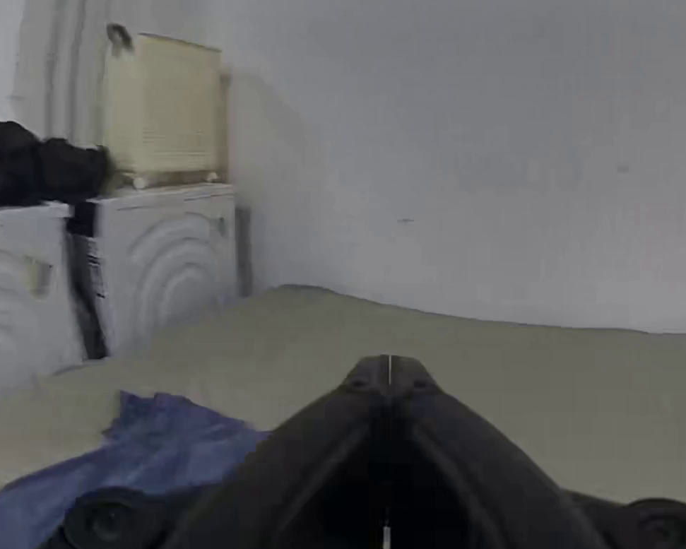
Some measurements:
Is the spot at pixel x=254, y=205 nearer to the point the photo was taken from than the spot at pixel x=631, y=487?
no
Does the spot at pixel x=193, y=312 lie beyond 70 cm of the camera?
yes
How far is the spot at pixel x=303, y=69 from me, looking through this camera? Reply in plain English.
It's 127 cm away.
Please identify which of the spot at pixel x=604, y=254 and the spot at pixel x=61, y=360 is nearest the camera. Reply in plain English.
The spot at pixel x=61, y=360 is nearer the lens.
